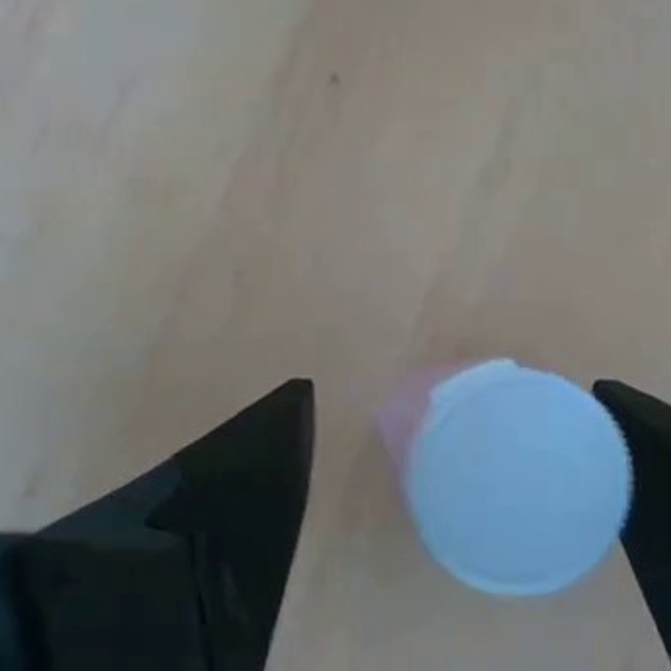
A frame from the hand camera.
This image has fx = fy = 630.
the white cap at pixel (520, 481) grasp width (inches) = 1.0
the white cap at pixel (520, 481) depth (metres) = 0.071
